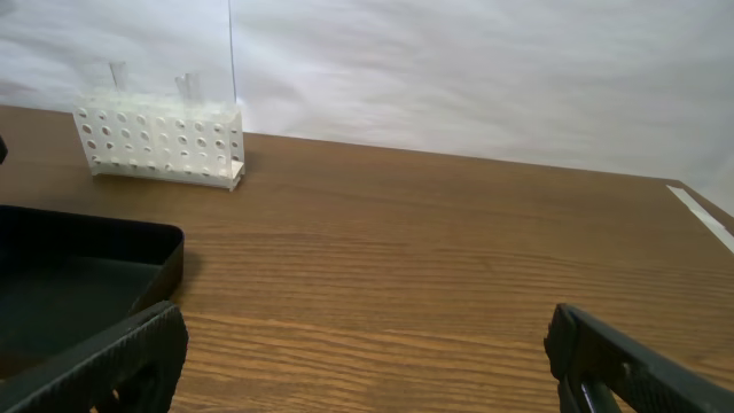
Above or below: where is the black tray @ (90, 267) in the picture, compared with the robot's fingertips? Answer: above
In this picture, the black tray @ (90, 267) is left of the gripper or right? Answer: left
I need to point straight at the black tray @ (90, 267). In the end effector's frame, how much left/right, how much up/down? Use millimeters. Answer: left 250 millimeters; down 129 millimeters
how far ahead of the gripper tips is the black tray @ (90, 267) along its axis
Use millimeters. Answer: 190 millimeters
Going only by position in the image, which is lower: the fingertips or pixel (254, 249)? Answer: the fingertips
